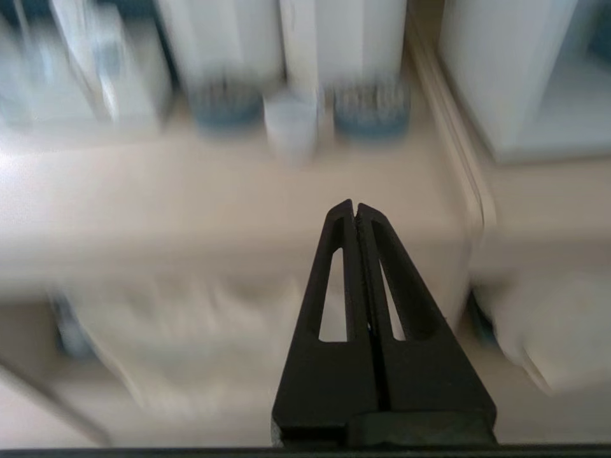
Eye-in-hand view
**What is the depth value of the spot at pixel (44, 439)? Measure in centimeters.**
Roughly 107.4 cm

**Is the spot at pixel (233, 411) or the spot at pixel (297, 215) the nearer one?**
The spot at pixel (297, 215)

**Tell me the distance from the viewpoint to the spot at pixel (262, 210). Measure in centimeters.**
Roughly 54.3 cm

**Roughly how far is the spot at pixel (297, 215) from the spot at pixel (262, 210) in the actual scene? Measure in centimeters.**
Roughly 4.8 cm

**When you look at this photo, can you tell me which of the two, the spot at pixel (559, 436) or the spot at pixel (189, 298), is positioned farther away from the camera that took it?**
The spot at pixel (559, 436)

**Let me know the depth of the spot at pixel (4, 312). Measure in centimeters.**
Roughly 81.0 cm

